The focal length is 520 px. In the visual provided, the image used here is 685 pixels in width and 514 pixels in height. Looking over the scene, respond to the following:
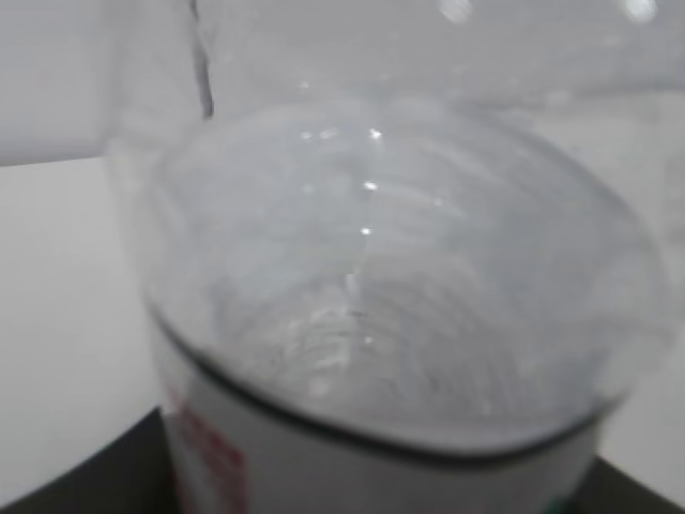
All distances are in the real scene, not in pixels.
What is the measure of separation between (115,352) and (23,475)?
5.6cm

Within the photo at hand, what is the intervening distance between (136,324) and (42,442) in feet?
0.194

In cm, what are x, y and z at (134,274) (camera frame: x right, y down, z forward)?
(-10.4, 1.8, 26.6)

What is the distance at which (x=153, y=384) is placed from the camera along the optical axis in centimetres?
21.7

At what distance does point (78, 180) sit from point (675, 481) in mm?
337

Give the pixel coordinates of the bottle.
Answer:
[364,299]

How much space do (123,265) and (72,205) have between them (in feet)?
0.224

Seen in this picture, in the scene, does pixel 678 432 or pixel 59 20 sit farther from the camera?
pixel 59 20

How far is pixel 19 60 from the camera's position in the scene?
31.4 cm

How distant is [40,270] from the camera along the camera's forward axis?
10.54 inches

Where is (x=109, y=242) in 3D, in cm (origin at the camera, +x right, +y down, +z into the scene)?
(-12.5, 0.2, 28.4)

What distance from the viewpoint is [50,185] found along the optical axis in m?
0.324

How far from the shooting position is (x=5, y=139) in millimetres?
344

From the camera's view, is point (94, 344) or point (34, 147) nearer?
point (94, 344)

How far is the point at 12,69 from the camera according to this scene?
31.6 centimetres

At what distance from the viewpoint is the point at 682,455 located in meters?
0.192

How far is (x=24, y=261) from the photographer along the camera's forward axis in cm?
27.3
